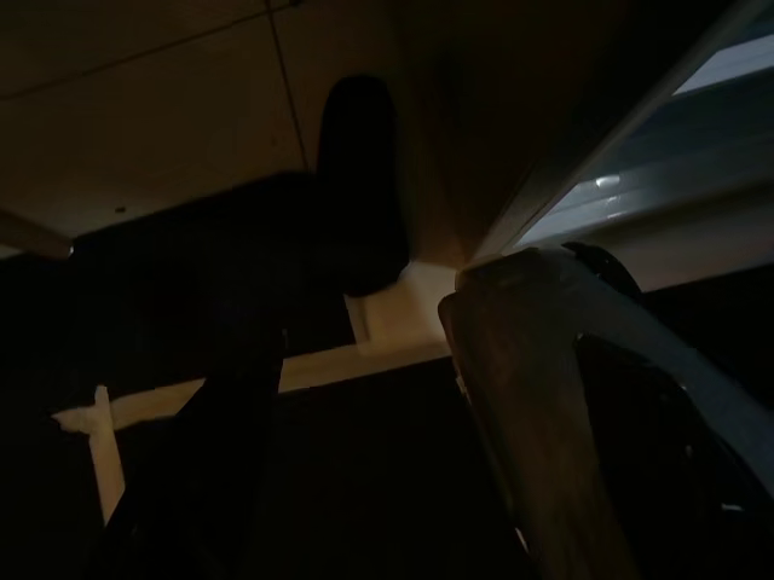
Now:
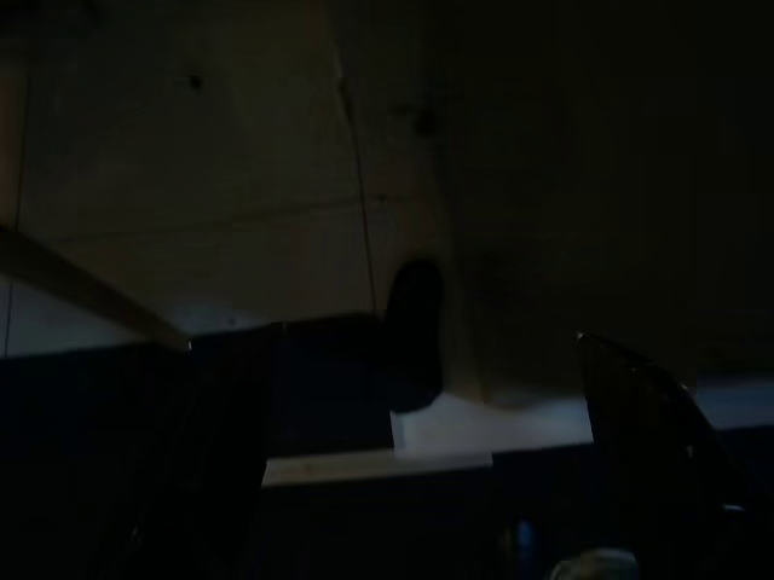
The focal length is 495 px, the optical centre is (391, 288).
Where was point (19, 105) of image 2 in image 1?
out of view
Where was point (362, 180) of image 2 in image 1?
out of view
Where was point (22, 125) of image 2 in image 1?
out of view
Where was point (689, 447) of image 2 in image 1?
on the gripper
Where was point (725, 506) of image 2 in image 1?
on the gripper
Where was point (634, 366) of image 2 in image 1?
on the gripper
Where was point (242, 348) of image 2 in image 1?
on the gripper
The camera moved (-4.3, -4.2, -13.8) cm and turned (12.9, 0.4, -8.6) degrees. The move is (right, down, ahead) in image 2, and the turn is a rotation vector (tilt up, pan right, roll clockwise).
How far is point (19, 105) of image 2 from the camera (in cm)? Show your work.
Same point in image 1: out of view, so can't triangulate
Depth by eye ~ 73.3 cm
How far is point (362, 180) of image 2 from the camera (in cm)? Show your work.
Same point in image 1: out of view, so can't triangulate
Depth by eye ~ 59.1 cm
